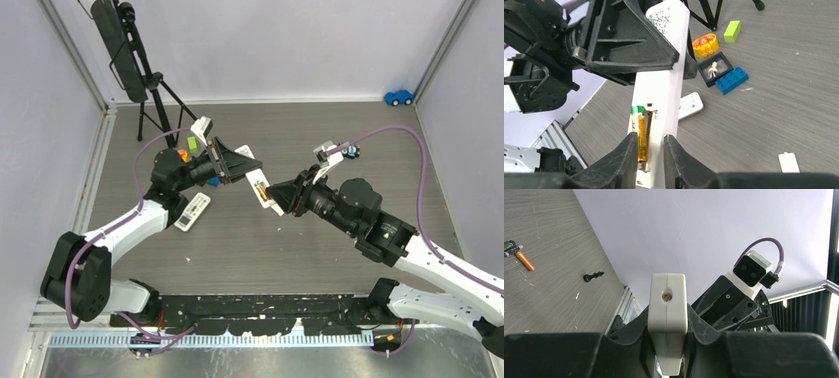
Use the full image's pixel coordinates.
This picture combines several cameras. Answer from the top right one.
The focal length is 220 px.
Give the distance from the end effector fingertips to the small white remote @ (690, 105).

The small white remote @ (690, 105) is 35.3 centimeters away.

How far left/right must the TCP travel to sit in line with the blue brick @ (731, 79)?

Close to 17.0 centimeters to the right.

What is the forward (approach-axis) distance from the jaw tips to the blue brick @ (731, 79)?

27.8 centimeters ahead.

